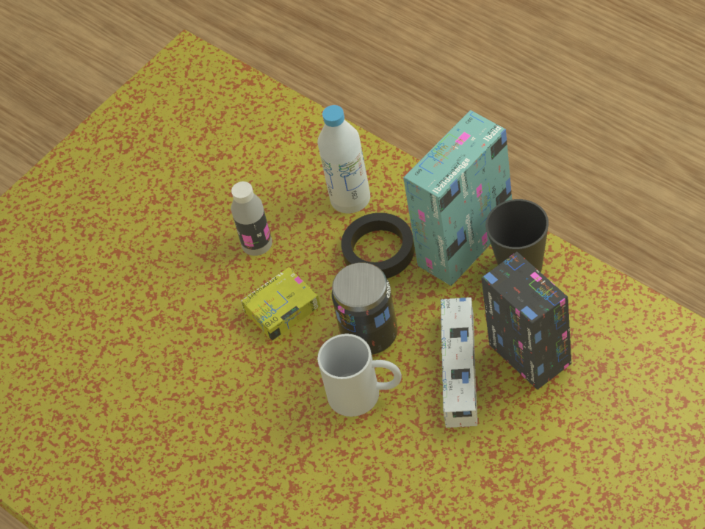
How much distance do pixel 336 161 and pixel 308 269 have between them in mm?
168

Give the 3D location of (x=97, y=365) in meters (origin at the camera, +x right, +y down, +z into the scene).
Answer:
(-0.367, 0.145, 2.582)

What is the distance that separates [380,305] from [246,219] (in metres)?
0.27

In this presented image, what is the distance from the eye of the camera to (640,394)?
243.8cm

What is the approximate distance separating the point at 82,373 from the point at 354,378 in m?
0.43

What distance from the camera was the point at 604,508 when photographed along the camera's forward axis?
7.687ft

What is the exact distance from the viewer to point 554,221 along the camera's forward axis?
138.28 inches

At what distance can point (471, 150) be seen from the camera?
2.46m

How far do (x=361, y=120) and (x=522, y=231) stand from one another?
1.20m

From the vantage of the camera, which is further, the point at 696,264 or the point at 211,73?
the point at 696,264

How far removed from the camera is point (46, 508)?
8.041ft

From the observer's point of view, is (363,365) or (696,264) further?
(696,264)

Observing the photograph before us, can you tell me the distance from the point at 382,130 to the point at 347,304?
1311 millimetres

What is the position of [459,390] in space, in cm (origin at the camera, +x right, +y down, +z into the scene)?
(14.5, 17.0, 243.0)

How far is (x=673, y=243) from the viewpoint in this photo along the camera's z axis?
3.44 metres

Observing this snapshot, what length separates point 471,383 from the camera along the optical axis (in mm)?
2435

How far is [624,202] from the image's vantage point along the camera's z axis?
3.52 meters

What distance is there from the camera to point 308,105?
282.8 centimetres

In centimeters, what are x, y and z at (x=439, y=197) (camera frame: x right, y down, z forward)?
(11.7, -9.1, 242.2)

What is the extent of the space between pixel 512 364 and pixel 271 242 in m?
0.42

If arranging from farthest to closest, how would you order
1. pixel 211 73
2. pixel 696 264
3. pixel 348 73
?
pixel 348 73
pixel 696 264
pixel 211 73

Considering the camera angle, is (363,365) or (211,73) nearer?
(363,365)

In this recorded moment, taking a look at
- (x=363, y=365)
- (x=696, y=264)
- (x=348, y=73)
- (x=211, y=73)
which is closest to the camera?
(x=363, y=365)
